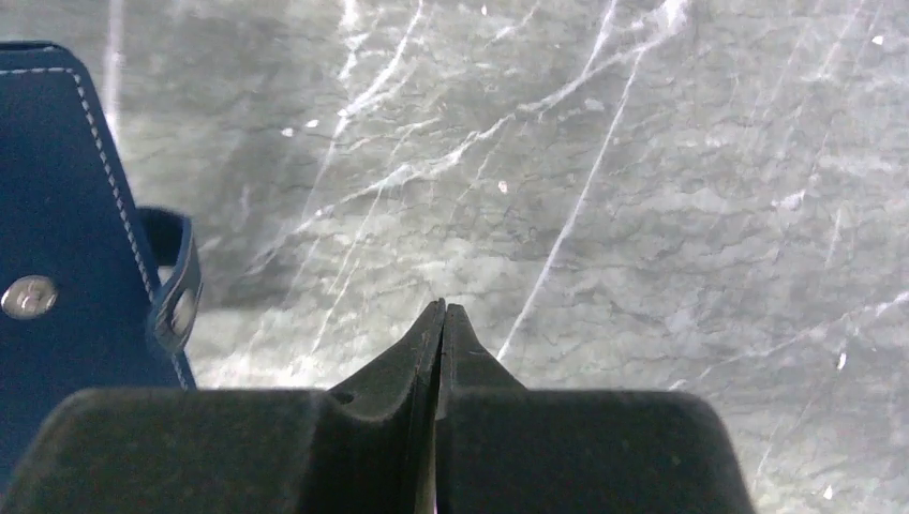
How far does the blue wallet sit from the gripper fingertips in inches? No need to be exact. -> 4 in
